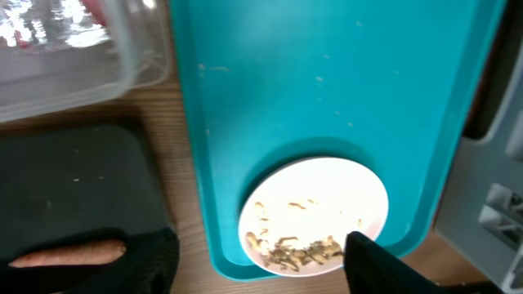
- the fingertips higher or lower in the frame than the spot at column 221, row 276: higher
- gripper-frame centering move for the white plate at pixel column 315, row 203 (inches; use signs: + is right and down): (2.6, 5.3)
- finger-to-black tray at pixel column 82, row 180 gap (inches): 10.6
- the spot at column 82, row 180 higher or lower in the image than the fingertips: higher
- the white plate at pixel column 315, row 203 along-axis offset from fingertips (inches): 7.7
